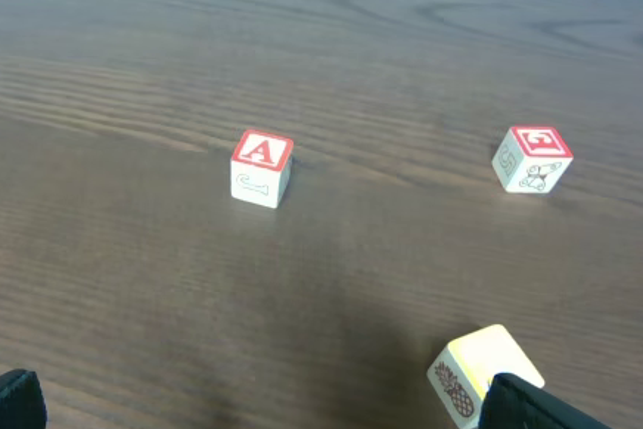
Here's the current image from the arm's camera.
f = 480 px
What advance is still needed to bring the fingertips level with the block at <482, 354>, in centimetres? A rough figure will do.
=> ~8 cm
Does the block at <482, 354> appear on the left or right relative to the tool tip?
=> right
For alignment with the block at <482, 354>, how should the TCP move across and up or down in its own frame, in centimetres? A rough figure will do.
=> right 9 cm, down 6 cm
